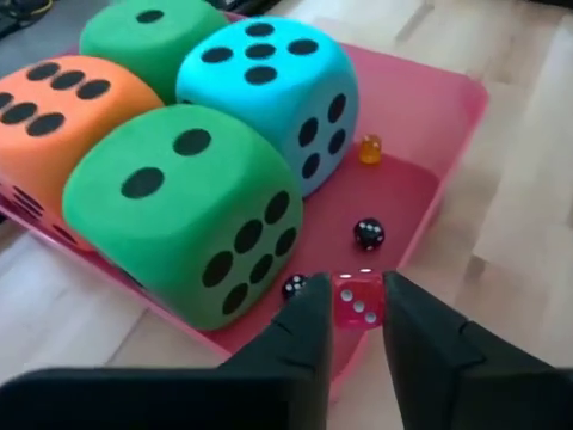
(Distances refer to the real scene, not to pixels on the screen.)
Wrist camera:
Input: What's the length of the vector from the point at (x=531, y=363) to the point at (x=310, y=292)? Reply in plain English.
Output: The 3D distance between the point at (x=531, y=363) and the point at (x=310, y=292) comes to 4.7 centimetres.
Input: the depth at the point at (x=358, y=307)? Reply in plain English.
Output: The camera sees the point at (x=358, y=307) at a depth of 9.7 centimetres.
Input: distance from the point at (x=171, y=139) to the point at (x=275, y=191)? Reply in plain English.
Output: A straight line from the point at (x=171, y=139) to the point at (x=275, y=191) would be 5.1 centimetres long.
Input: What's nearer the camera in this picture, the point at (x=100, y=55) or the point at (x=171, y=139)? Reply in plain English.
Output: Checking the point at (x=100, y=55) against the point at (x=171, y=139), the one with less depth is the point at (x=171, y=139).
